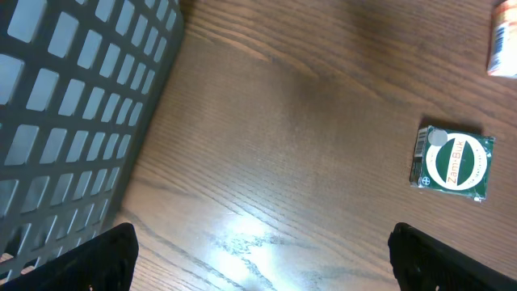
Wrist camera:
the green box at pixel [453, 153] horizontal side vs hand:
right
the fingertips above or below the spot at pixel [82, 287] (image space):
above
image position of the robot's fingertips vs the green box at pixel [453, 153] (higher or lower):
lower
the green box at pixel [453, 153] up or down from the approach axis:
down
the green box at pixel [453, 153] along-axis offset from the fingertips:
15.8 centimeters
